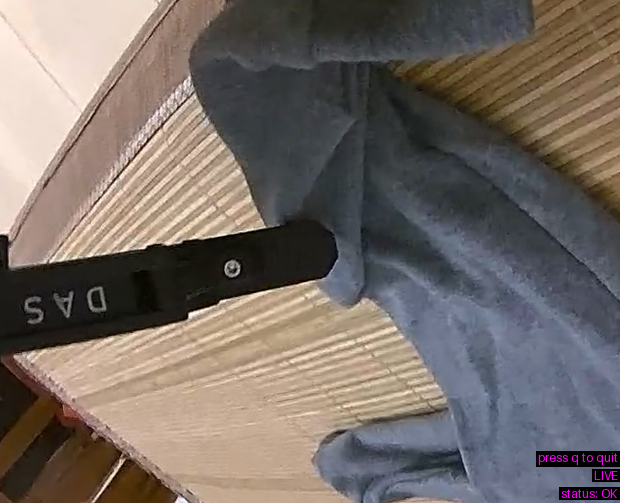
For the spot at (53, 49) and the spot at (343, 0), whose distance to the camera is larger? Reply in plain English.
Of the two, the spot at (53, 49) and the spot at (343, 0), the farther is the spot at (53, 49).

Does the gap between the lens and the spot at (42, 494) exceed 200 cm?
No.

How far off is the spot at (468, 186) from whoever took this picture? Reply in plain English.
From the viewpoint of this photo, the spot at (468, 186) is 22.1 cm away.

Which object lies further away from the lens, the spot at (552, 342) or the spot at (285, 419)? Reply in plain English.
Of the pair the spot at (552, 342) and the spot at (285, 419), the one farther out is the spot at (285, 419).

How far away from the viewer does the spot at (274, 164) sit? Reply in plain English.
The scene depth at the spot at (274, 164) is 20.3 cm.

